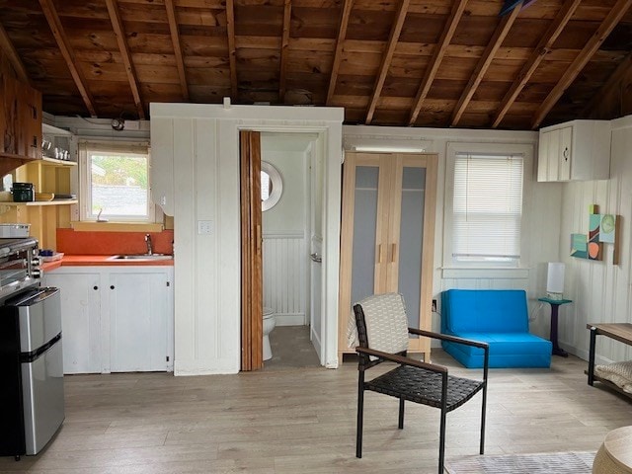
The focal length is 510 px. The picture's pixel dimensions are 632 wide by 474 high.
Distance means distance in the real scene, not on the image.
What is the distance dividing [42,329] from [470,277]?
3.81m

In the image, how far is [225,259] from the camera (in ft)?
13.9

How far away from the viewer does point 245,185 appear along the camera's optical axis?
13.9 feet

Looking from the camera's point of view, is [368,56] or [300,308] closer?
[368,56]

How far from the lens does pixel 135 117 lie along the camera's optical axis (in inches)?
186

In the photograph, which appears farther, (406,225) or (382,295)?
(406,225)

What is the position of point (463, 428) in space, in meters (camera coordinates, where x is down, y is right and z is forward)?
(1.26, 0.97, 3.32)

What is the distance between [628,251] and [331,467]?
3.15 m

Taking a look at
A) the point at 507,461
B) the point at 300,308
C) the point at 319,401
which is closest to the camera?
the point at 507,461

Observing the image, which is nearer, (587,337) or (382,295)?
(382,295)

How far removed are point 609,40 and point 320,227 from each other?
9.61 feet

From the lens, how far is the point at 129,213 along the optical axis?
473 centimetres

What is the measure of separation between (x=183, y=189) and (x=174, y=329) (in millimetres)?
1167

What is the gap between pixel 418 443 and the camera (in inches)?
122

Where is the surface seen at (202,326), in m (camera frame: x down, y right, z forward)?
(0.75, -0.95, 4.23)

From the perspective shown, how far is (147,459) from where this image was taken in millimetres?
2875

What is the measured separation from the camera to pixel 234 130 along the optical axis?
164 inches

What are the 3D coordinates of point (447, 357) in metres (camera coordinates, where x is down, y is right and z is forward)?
(1.15, 1.25, 4.80)

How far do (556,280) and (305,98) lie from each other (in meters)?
2.93

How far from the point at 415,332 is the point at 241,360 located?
67.7 inches

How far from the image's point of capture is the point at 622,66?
4.42 metres

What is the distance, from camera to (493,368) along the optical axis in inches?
176

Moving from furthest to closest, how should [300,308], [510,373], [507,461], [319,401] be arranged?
[300,308], [510,373], [319,401], [507,461]
